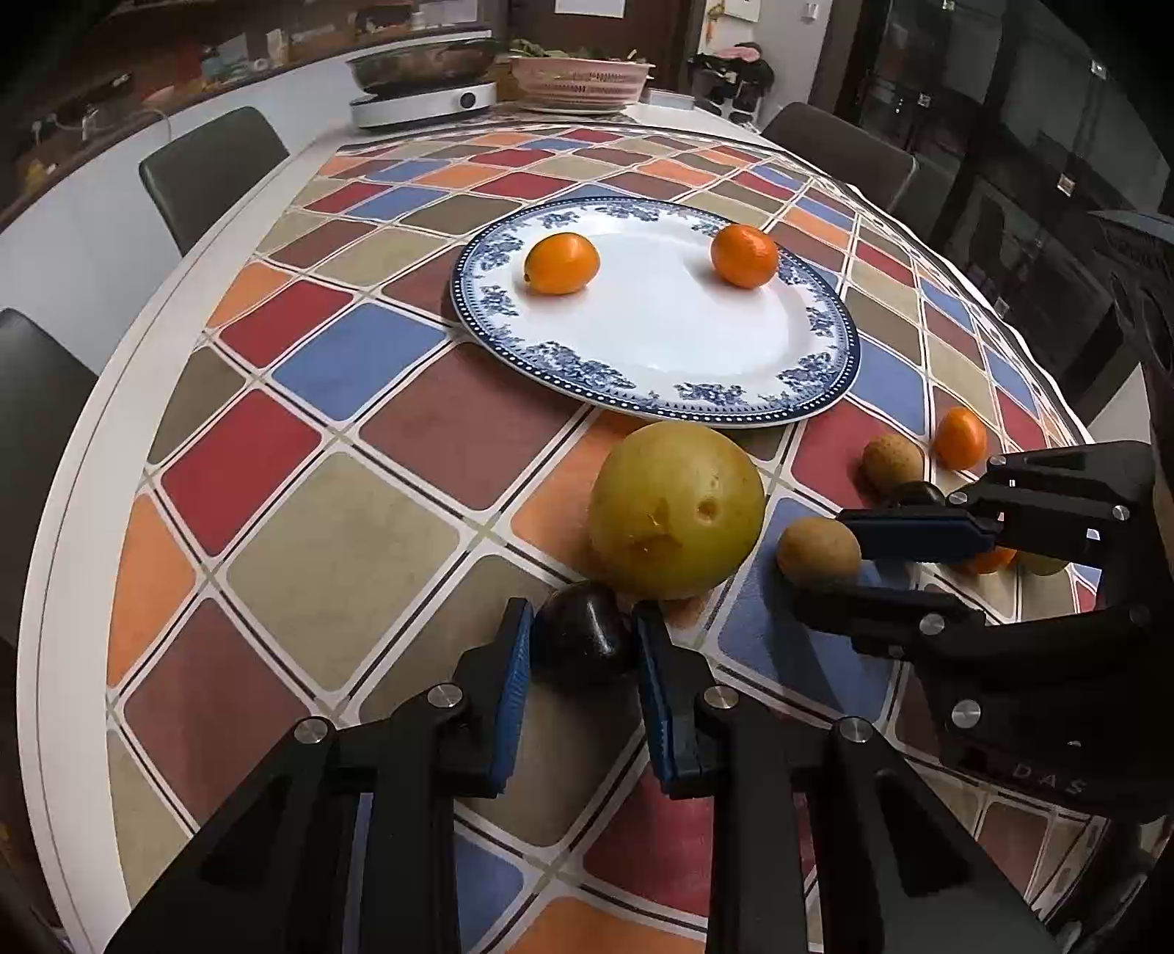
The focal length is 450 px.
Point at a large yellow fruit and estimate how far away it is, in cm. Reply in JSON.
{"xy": [679, 505], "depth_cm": 9.9}
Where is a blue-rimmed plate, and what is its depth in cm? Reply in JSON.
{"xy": [658, 339], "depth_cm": 19.1}
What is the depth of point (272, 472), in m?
0.145
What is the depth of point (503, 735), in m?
0.074
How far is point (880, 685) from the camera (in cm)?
11.8
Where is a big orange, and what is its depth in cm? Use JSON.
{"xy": [743, 253], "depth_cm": 20.7}
